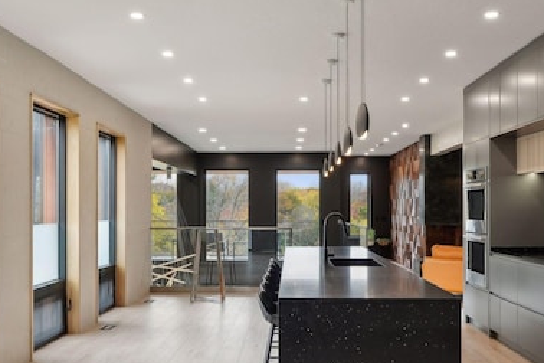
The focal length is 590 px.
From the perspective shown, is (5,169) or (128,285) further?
(128,285)

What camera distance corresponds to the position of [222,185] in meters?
14.4

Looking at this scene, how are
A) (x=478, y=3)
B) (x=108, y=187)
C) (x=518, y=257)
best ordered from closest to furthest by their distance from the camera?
(x=478, y=3)
(x=518, y=257)
(x=108, y=187)

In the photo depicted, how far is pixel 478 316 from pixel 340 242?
7.72 metres

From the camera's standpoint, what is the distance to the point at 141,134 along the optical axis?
28.6 ft

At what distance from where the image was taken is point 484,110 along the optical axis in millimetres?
6076

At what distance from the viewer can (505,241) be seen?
5684 mm

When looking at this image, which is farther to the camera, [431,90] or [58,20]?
[431,90]

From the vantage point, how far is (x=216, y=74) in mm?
6007

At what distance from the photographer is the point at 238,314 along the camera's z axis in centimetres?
737

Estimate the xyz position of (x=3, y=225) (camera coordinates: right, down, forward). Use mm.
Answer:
(-2090, 345, 4584)

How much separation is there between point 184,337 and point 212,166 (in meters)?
8.55

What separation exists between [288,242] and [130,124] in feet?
10.4

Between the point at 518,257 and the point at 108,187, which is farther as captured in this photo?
the point at 108,187

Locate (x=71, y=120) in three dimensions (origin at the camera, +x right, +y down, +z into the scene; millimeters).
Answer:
(-2116, -641, 6246)

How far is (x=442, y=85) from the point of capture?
21.6ft

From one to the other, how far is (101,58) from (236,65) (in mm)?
1242

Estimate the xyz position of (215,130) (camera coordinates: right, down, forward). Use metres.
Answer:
(-0.99, -0.89, 10.32)

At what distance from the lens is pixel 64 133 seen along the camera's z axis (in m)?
6.25

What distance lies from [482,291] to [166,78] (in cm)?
400

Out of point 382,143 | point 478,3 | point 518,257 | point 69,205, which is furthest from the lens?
point 382,143

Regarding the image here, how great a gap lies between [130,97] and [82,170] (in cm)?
138

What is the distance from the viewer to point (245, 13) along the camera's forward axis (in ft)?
13.7
